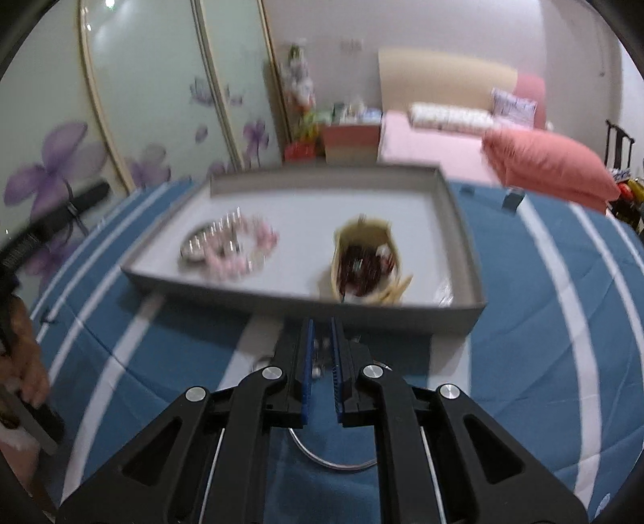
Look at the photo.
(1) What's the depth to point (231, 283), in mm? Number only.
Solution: 208
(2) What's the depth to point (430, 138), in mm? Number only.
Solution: 1234
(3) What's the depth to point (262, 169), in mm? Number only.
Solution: 320
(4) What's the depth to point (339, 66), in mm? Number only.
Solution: 1559
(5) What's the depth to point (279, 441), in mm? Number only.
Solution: 113
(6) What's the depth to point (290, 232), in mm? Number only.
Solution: 250
